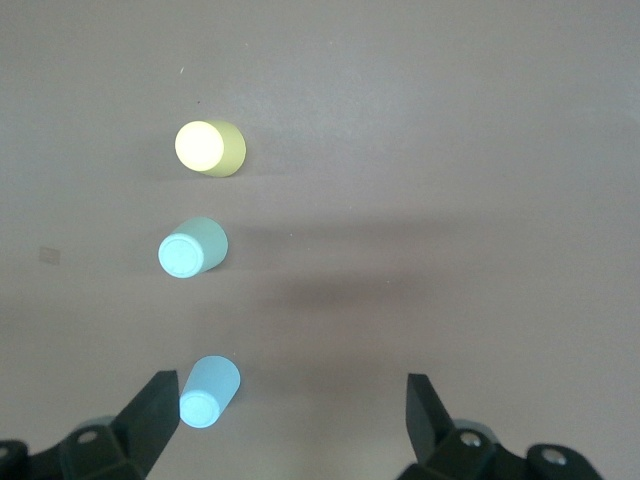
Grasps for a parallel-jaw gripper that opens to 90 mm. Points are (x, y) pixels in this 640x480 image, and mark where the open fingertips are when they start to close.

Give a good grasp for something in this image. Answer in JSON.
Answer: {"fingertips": [[209, 180], [215, 113]]}

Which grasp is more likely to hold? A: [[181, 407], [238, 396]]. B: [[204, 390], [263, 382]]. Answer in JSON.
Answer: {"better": "A", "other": "finger_hits_object"}

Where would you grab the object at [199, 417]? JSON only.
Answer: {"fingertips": [[179, 380], [234, 406]]}

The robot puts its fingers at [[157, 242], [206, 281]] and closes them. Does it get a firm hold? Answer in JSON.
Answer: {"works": true}

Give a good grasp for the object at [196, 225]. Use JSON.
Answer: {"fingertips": [[173, 222], [211, 275]]}

